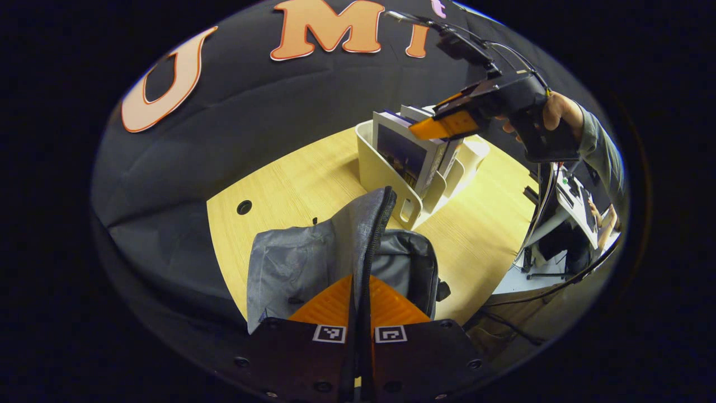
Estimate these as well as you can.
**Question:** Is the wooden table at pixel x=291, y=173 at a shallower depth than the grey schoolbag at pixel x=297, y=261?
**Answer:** No.

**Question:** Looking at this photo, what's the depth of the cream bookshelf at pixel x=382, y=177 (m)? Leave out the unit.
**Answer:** 0.375

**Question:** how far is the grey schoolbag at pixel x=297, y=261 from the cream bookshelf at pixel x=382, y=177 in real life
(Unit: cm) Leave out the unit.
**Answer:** 26.9

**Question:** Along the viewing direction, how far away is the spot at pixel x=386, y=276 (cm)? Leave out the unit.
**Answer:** 30.6

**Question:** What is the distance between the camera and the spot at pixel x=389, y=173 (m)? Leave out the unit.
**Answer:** 0.340

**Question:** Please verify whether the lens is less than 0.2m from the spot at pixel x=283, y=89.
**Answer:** No.

